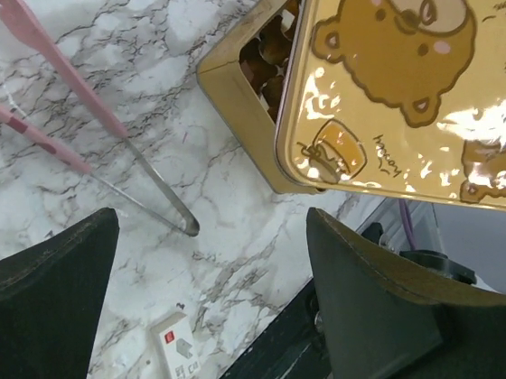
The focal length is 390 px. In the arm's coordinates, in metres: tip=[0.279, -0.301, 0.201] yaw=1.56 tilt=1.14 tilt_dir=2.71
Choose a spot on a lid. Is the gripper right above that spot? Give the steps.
Lid: pixel (447, 81)
Where the gripper would land: (48, 213)
Gap right in the picture ≈ 0.115 m
Gap up in the picture ≈ 0.067 m
Picture right, in the arm's axes = (cos(yaw), sin(yaw)) = (cos(1.56), sin(1.56)) = (0.011, 1.000)
Picture up, in the arm's axes = (-sin(yaw), cos(yaw)) = (-1.000, 0.011)
Move = gap right · picture right + gap up · picture up = 0.115 · (0.011, 1.000) + 0.067 · (-1.000, 0.011) = (-0.066, 0.116) m
Goal = tip + move = (0.279, -0.301) + (-0.066, 0.116) = (0.213, -0.185) m
Length of the move = √((-0.066)² + 0.116²) = 0.133 m
Lined up (within 0.02 m)? 0.133 ≥ 0.02, so no
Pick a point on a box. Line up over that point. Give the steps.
Box: pixel (240, 80)
Where the gripper would land: (48, 213)
Gap right in the picture ≈ 0.138 m
Gap up in the picture ≈ 0.115 m
Picture right, in the arm's axes = (cos(yaw), sin(yaw)) = (cos(1.56), sin(1.56)) = (0.011, 1.000)
Picture up, in the arm's axes = (-sin(yaw), cos(yaw)) = (-1.000, 0.011)
Move = gap right · picture right + gap up · picture up = 0.138 · (0.011, 1.000) + 0.115 · (-1.000, 0.011) = (-0.113, 0.139) m
Goal = tip + move = (0.279, -0.301) + (-0.113, 0.139) = (0.166, -0.162) m
Length of the move = √((-0.113)² + 0.139²) = 0.179 m
Lined up to begin with (within 0.02 m)? 0.179 ≥ 0.02, so no
